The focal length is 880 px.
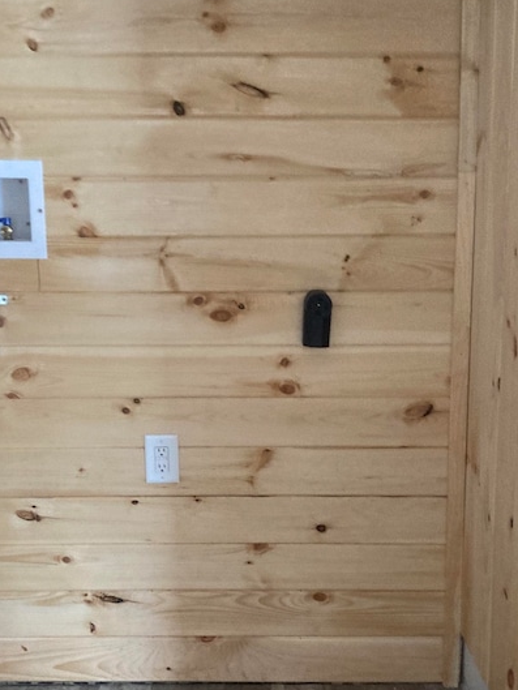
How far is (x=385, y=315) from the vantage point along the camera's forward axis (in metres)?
2.09

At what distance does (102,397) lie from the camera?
83.0 inches

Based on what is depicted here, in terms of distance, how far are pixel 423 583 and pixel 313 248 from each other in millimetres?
890

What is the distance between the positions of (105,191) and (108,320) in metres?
0.30

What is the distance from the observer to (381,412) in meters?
2.13

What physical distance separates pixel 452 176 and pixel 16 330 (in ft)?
3.51

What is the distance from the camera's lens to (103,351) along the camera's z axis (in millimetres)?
2086

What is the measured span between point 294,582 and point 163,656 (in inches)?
15.4

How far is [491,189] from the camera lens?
1950mm

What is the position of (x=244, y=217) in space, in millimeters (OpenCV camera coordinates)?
(-34, -292, 2032)

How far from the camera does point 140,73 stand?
1.97m

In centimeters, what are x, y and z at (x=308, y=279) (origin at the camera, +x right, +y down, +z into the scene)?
(11, -15, 206)

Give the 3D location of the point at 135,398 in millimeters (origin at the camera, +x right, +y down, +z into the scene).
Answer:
(-298, 129, 2110)

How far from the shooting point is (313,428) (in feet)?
7.01

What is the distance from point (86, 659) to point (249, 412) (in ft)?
2.55

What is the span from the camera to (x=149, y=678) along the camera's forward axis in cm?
225

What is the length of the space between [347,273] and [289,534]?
0.66 m

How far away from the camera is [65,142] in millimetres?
1991
